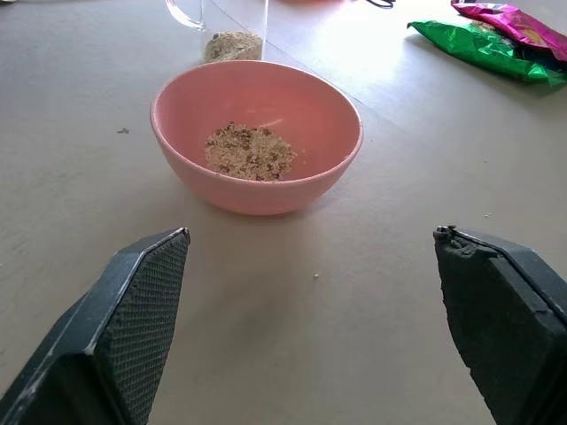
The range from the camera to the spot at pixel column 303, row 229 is 0.24 m.
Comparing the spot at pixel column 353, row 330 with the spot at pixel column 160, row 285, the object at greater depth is the spot at pixel column 353, row 330.
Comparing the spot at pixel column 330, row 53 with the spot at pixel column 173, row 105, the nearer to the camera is the spot at pixel column 173, row 105.
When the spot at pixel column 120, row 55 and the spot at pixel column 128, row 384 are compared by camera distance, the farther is the spot at pixel column 120, row 55.
